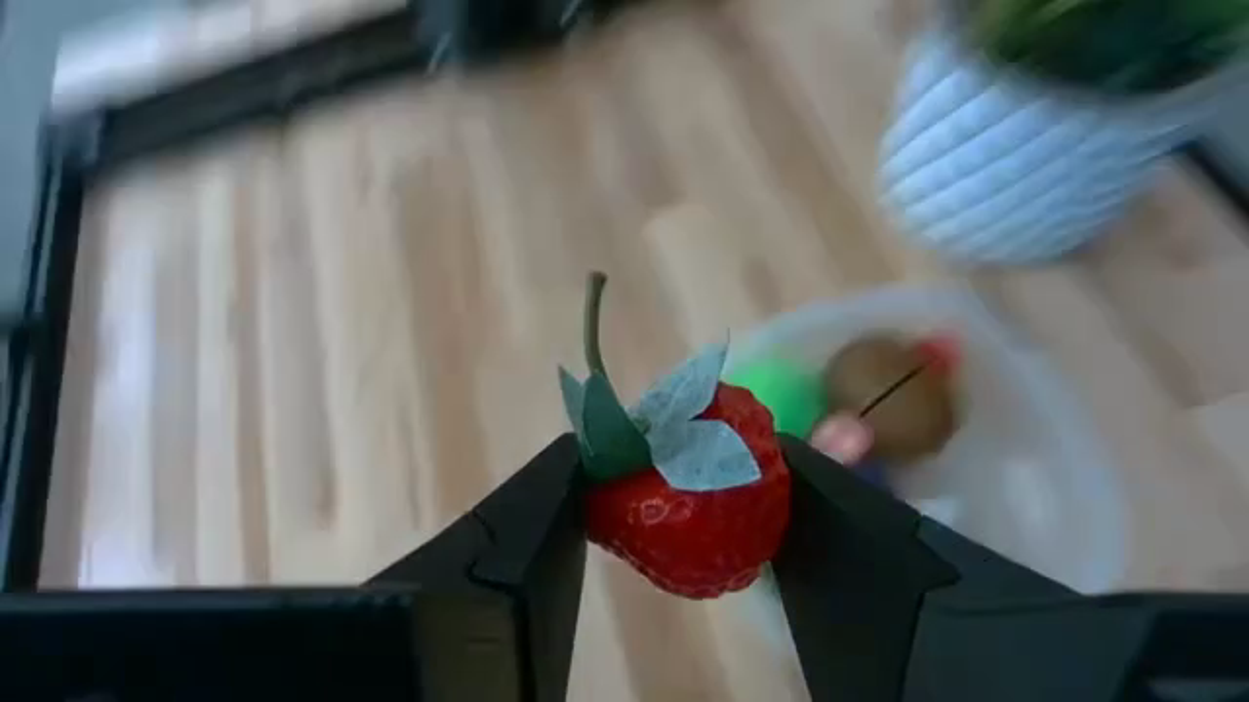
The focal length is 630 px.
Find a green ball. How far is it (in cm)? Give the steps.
Location: (787, 387)
Opposite edges: (755, 362), (817, 422)
Size in the image = √((817 - 755)² + (422 - 362)²) = 86 px
True size ≈ 4.1 cm
Distance from the camera = focal length × true size / size in the image = 630 × 4.1 / 86 = 30.0 cm
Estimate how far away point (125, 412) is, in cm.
39.9
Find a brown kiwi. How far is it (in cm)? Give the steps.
Location: (883, 381)
Opposite edges: (846, 347), (942, 447)
Size in the image = √((942 - 846)² + (447 - 347)²) = 139 px
True size ≈ 6.2 cm
Distance from the camera = focal length × true size / size in the image = 630 × 6.2 / 139 = 28.1 cm
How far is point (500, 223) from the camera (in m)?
0.423
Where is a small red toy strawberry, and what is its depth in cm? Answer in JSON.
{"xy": [687, 504], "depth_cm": 8.4}
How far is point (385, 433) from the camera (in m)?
0.369
